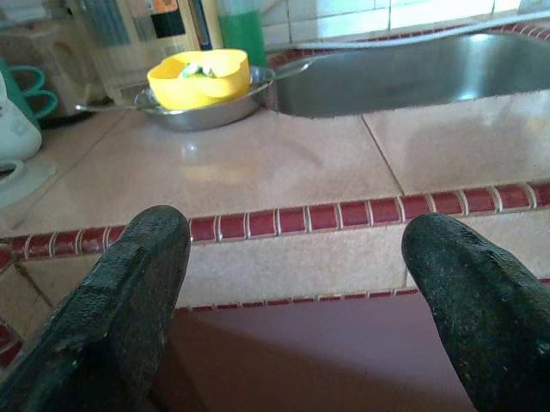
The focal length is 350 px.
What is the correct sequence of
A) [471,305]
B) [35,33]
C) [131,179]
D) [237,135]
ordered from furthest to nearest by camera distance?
[35,33] > [237,135] > [131,179] > [471,305]

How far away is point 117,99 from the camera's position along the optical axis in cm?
46.2

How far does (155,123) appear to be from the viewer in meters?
0.403

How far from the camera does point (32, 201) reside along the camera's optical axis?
0.291 metres

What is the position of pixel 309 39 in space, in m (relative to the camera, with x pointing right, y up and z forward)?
(0.064, 0.323, 0.665)

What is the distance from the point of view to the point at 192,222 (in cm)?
23.5

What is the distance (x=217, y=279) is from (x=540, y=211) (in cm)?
21.2

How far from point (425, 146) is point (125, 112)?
1.214 feet

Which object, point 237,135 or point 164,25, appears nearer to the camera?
point 237,135

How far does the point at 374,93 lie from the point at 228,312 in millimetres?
509

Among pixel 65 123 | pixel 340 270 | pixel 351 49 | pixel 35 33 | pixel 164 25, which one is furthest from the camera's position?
pixel 351 49

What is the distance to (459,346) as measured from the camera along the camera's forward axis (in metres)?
0.076

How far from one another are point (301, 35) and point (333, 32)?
0.063 meters

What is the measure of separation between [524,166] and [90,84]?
481 millimetres

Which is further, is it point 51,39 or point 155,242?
point 51,39

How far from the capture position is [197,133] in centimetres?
36.1

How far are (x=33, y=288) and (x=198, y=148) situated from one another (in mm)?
173

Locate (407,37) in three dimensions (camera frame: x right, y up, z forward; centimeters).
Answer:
(22.7, 29.5, 59.5)

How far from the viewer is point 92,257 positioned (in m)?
0.237

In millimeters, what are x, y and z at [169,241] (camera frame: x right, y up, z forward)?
(-27, -9, 86)

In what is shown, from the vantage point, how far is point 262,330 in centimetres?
31.4

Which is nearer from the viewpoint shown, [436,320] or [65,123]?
[436,320]

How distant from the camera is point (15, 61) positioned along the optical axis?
0.392 meters
